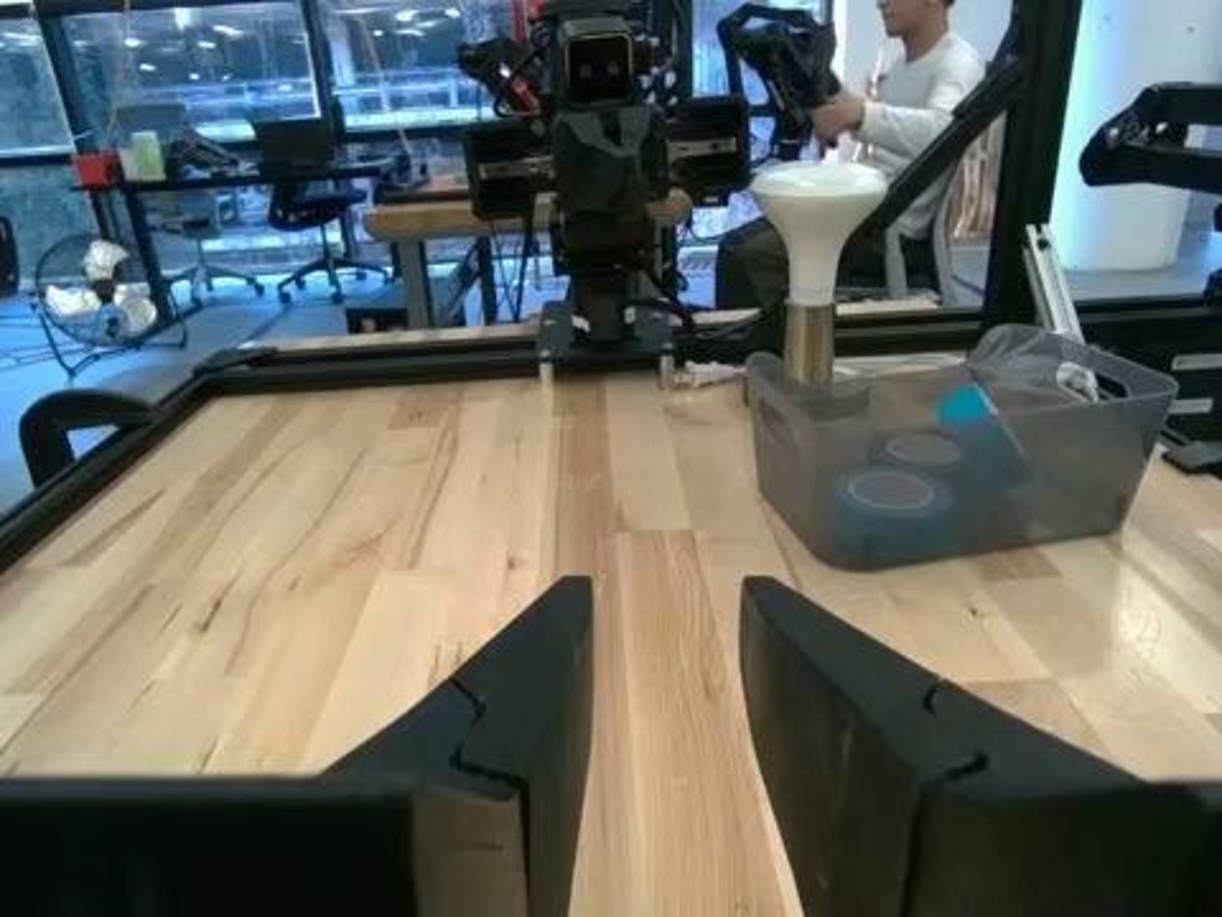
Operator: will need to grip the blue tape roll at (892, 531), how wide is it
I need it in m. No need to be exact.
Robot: 0.06
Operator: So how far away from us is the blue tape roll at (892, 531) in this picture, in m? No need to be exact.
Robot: 0.42
